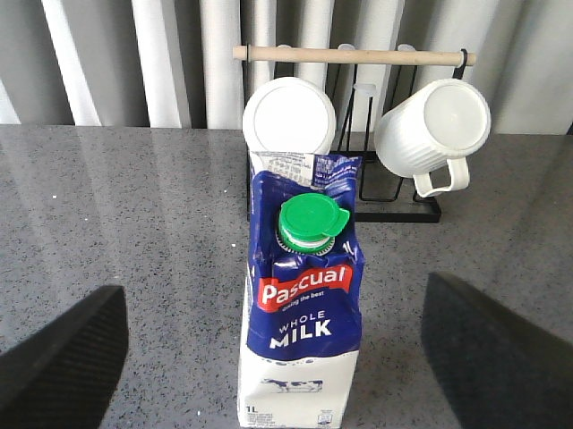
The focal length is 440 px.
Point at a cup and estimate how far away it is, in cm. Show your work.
Position in the image: (440, 125)
Edges: (393, 172), (487, 107)
Span in pixels = √((487 − 393)² + (172 − 107)²) = 114 px
Actual span ≈ 11.1 cm
Distance from the camera = focal length × actual span ÷ span in pixels = 440 × 11.1 ÷ 114 = 42.8 cm
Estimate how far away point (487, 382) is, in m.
0.08
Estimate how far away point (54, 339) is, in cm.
7.5
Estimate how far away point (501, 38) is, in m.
0.60
